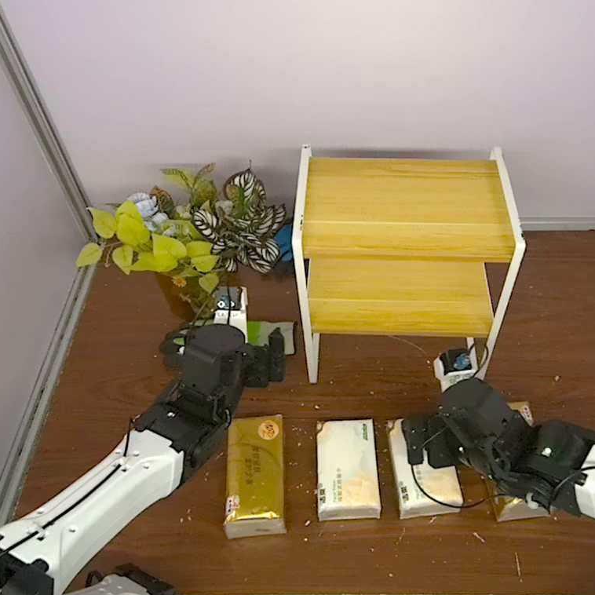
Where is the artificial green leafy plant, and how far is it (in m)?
(194, 224), 0.849 m
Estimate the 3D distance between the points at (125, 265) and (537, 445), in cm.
65.9
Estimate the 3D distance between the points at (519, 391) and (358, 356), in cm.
28.5
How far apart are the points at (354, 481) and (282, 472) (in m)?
0.106
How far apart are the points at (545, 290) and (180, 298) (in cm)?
70.6
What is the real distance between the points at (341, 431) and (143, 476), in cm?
39.1
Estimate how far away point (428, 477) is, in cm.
82.7
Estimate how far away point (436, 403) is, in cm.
63.5
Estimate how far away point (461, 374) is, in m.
0.728
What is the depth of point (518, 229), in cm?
72.8
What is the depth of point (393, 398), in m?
0.979
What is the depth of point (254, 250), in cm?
90.0
